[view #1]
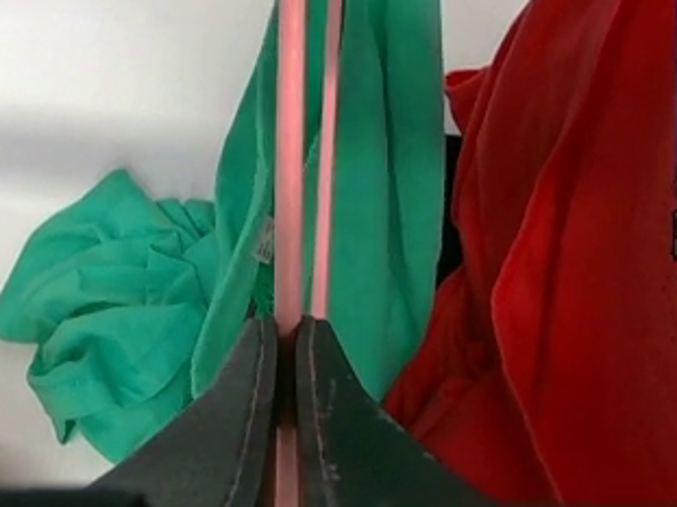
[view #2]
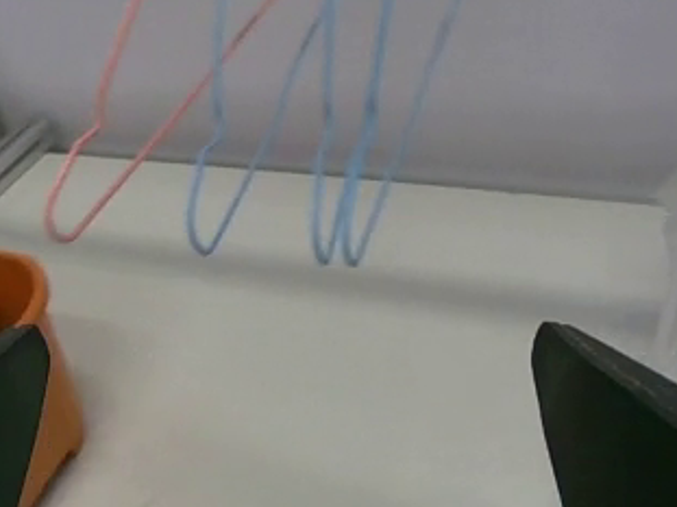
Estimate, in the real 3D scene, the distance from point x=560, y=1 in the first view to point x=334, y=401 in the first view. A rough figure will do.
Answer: It comes to 27 cm.
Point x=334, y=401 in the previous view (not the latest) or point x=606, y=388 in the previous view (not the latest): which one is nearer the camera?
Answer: The closer one is point x=334, y=401 in the previous view (not the latest).
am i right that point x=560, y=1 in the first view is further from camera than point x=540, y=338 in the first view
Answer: no
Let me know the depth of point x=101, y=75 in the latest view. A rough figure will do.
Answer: Roughly 107 cm from the viewpoint.
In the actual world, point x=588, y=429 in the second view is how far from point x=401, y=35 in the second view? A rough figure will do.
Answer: Roughly 81 cm in a straight line.
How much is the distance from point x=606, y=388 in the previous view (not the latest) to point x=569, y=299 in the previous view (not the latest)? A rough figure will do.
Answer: That's roughly 5 cm.
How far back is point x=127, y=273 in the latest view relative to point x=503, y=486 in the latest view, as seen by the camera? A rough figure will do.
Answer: By about 27 cm.
